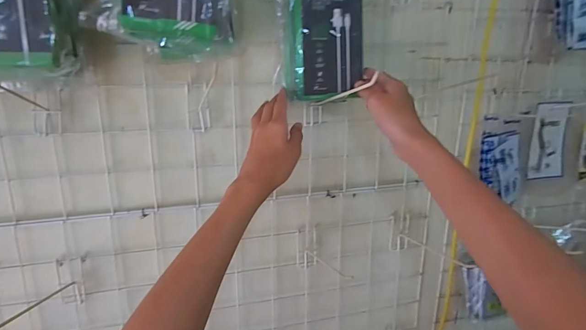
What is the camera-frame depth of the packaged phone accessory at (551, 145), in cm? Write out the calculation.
Edges: (553, 101), (544, 179)
Actual span across the line of sight: about 14.3 cm
Apparent span = sqrt((553 - 544)^2 + (179 - 101)^2) = 79 px
Focal length: about 330 px
Depth = focal length * actual span / apparent span = 330 * 14.3 / 79 = 59.7 cm
